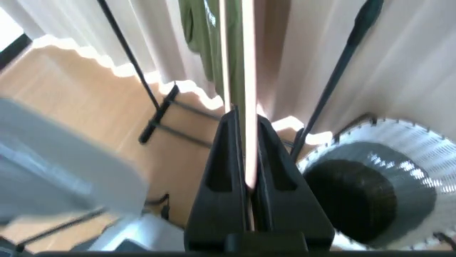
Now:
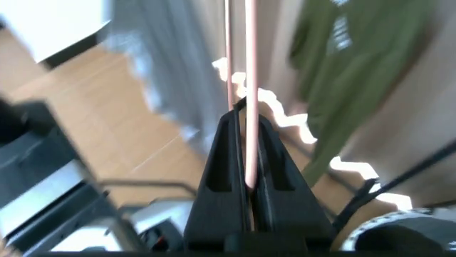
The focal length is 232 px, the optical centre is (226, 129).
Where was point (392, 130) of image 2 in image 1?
[299, 81]
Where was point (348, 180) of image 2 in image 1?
[285, 137]
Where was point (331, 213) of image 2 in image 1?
hidden
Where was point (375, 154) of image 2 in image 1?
[295, 106]
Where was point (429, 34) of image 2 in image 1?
out of view
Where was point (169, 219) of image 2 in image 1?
[127, 239]
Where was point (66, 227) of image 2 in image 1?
out of view
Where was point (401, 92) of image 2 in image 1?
[291, 46]
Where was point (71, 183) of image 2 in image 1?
out of view
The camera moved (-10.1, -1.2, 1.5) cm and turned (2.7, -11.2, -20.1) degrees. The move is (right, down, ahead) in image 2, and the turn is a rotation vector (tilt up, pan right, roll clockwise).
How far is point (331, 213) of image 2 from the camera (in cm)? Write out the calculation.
Match in image 1: hidden, so can't triangulate
Estimated depth ~ 97.3 cm
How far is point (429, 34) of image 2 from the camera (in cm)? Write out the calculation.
Match in image 1: out of view, so can't triangulate
Estimated depth ~ 54.3 cm
